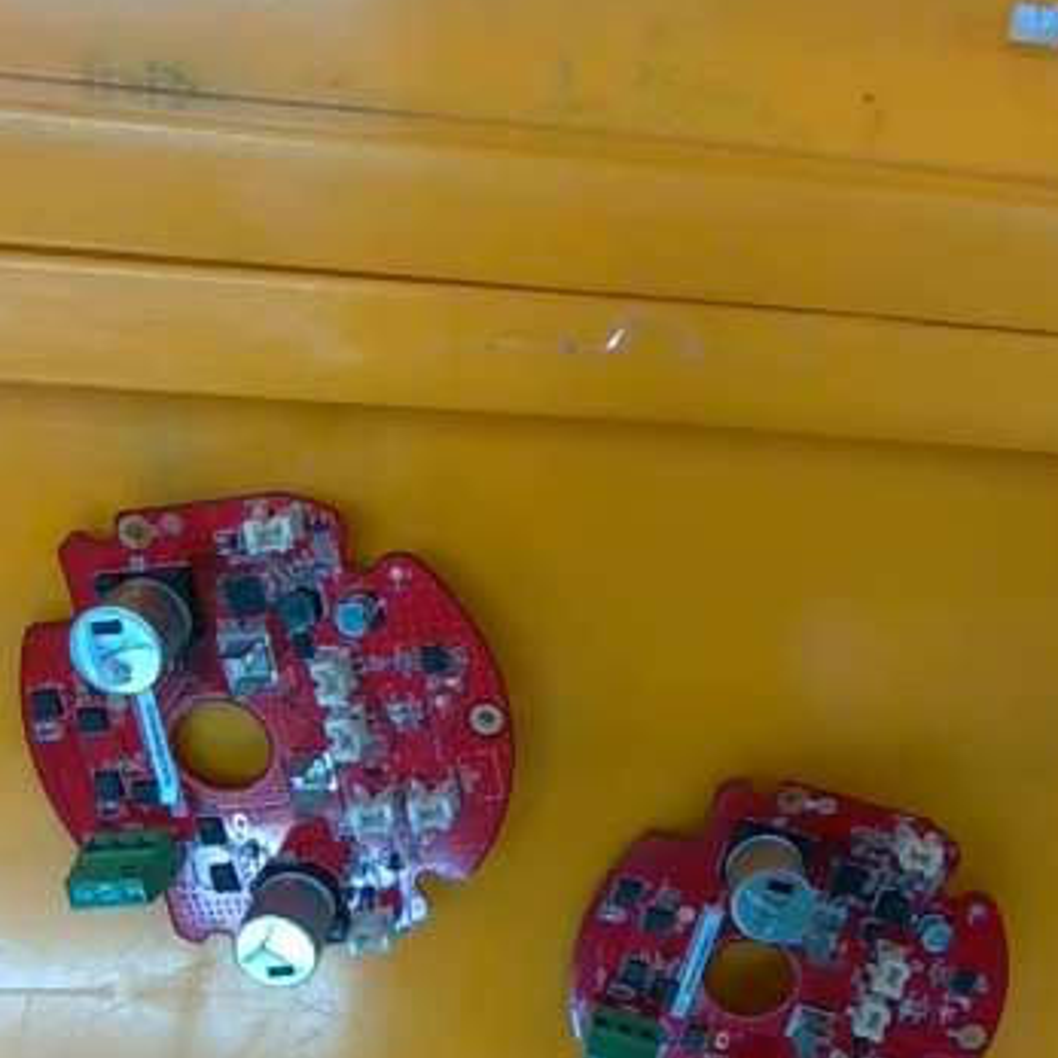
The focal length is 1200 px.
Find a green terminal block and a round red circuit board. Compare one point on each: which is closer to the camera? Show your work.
Green terminal block: pixel (126, 867), depth ≈ 22.0 cm
Round red circuit board: pixel (888, 995), depth ≈ 24.9 cm
Comparison: 22.0 < 24.9
Closer to the camera: green terminal block
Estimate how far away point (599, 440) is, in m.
0.217
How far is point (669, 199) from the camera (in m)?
0.142
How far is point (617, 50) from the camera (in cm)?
19.5
